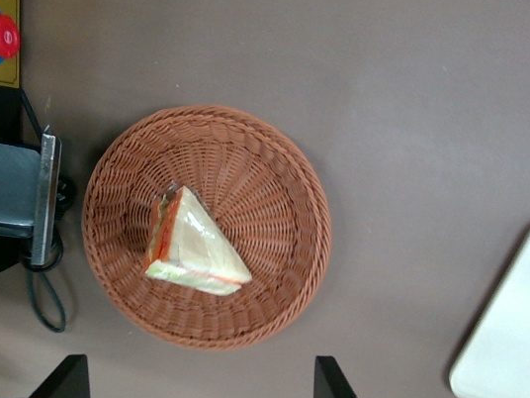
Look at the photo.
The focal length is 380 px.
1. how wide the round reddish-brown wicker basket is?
29.0 cm
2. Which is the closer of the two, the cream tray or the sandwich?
the sandwich
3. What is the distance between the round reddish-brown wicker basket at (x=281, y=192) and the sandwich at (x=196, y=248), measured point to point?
12.9 cm
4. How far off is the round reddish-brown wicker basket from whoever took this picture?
46.1 cm
